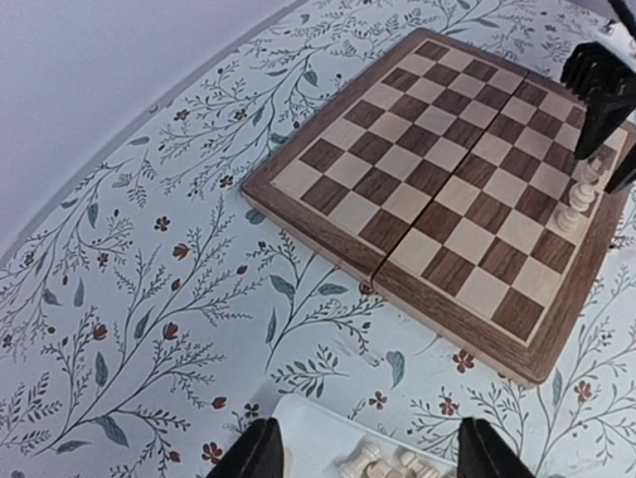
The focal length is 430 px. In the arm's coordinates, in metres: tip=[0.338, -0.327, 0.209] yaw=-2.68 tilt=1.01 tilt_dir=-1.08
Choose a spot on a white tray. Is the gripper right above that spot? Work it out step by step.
White tray: pixel (320, 440)
Where the gripper would land: (383, 454)
Error right in the image ≈ -0.043 m
Error up in the image ≈ 0.009 m
Image right, in the arm's axes = (cos(yaw), sin(yaw)) = (cos(-2.68), sin(-2.68)) = (-0.895, -0.445)
Image up, in the arm's axes = (-sin(yaw), cos(yaw)) = (0.445, -0.895)
Move = error right · image right + error up · image up = -0.043 · (-0.895, -0.445) + 0.009 · (0.445, -0.895) = (0.042, 0.011) m
Target = tip + move = (0.338, -0.327) + (0.042, 0.011) = (0.380, -0.316) m
Length of the move = √(0.042² + 0.011²) = 0.043 m
Lined up (within 0.02 m)? 0.043 ≥ 0.02, so no
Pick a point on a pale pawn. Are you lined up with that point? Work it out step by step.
Pale pawn: pixel (352, 469)
Where the gripper would land: (383, 454)
Error right in the image ≈ -0.021 m
Error up in the image ≈ -0.011 m
Image right, in the arm's axes = (cos(yaw), sin(yaw)) = (cos(-2.68), sin(-2.68)) = (-0.895, -0.445)
Image up, in the arm's axes = (-sin(yaw), cos(yaw)) = (0.445, -0.895)
Move = error right · image right + error up · image up = -0.021 · (-0.895, -0.445) + (-0.011) · (0.445, -0.895) = (0.014, 0.019) m
Target = tip + move = (0.338, -0.327) + (0.014, 0.019) = (0.352, -0.308) m
Length of the move = √(0.014² + 0.019²) = 0.024 m
Lined up (within 0.02 m)? 0.024 ≥ 0.02, so no
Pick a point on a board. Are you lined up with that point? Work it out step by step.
Board: pixel (430, 179)
Where the gripper would land: (383, 454)
Error right in the image ≈ 0.042 m
Error up in the image ≈ 0.209 m
Image right, in the arm's axes = (cos(yaw), sin(yaw)) = (cos(-2.68), sin(-2.68)) = (-0.895, -0.445)
Image up, in the arm's axes = (-sin(yaw), cos(yaw)) = (0.445, -0.895)
Move = error right · image right + error up · image up = 0.042 · (-0.895, -0.445) + 0.209 · (0.445, -0.895) = (0.055, -0.206) m
Target = tip + move = (0.338, -0.327) + (0.055, -0.206) = (0.393, -0.533) m
Length of the move = √(0.055² + (-0.206)²) = 0.213 m
Lined up (within 0.02 m)? 0.213 ≥ 0.02, so no
